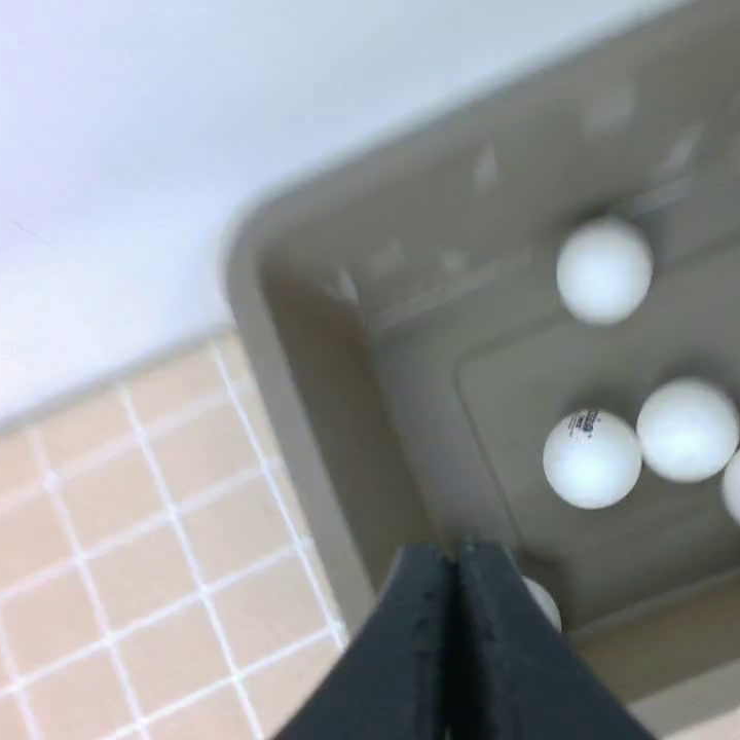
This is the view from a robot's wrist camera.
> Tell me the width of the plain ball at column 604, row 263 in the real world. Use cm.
About 4 centimetres.
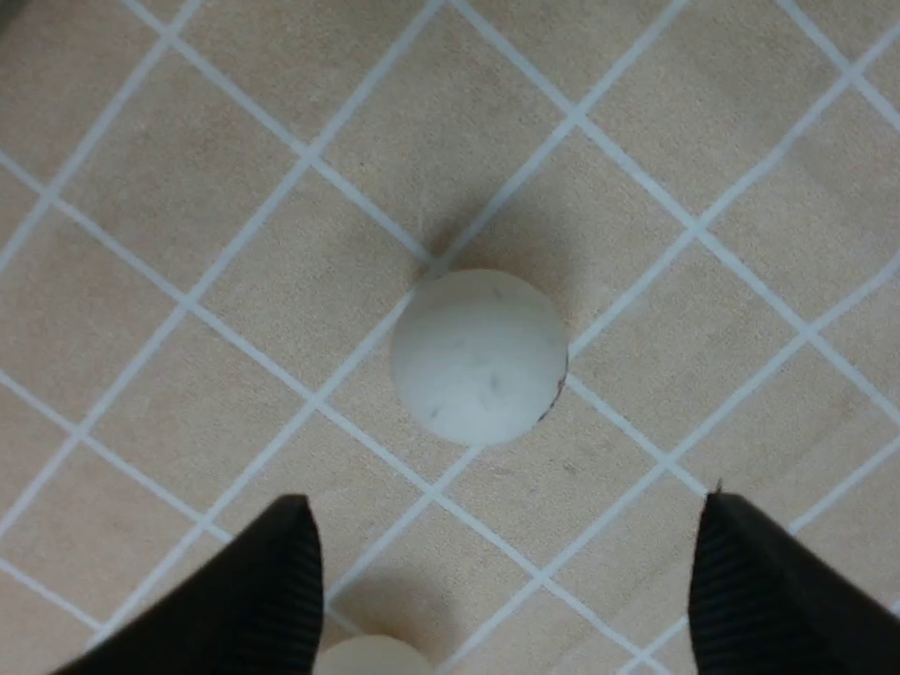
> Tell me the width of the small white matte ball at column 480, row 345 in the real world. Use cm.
About 4 centimetres.
